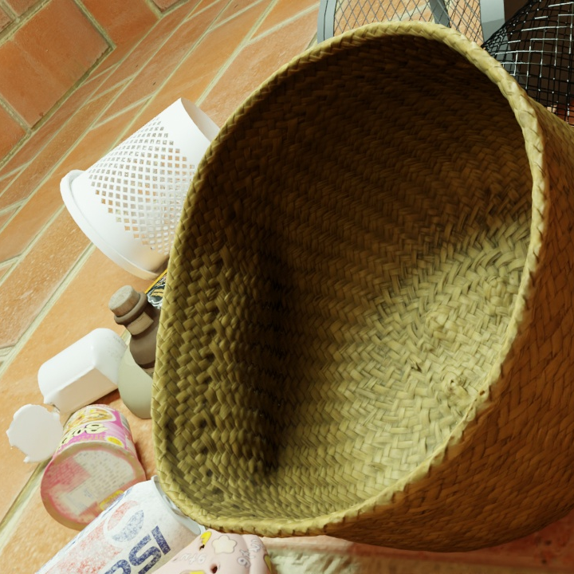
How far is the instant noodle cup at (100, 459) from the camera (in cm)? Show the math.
Edge pixels: (42, 500), (130, 431)
Actual size ≈ 11.3 cm
Size in the image = √((130 - 42)² + (500 - 431)²) = 112 px
Focal length ≈ 730 px
Depth = focal length × actual size / size in the image = 730 × 11.3 / 112 = 73.7 cm
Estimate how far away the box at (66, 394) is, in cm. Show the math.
Edge pixels: (118, 334), (10, 445)
Actual size ≈ 18.8 cm
Size in the image = √((118 - 10)² + (445 - 334)²) = 155 px
Depth = focal length × actual size / size in the image = 730 × 18.8 / 155 = 88.5 cm
